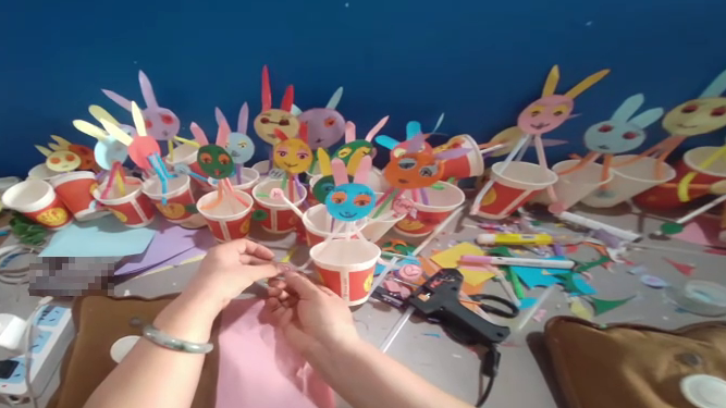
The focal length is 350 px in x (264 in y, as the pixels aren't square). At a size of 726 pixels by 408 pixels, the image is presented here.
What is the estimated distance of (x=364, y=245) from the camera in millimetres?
404

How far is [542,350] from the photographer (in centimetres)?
40.8

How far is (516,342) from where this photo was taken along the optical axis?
16.49 inches

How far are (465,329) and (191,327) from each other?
291 mm

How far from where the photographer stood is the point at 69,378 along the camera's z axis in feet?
0.758

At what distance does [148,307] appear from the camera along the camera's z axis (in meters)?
0.299

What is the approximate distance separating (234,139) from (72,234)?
0.320 metres

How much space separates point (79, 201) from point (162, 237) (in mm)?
153

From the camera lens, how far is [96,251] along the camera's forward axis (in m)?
0.402

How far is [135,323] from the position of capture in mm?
272

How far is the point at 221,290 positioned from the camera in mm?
300

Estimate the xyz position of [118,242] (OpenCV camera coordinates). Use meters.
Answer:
(-0.350, 0.064, 0.434)

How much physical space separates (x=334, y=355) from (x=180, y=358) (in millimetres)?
133

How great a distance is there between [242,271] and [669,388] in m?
0.400

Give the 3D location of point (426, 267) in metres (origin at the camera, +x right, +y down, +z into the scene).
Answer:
(0.080, 0.111, 0.495)

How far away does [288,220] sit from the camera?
0.502 m

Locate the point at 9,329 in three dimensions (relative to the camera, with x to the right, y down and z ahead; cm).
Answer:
(-34.4, 15.8, 23.4)
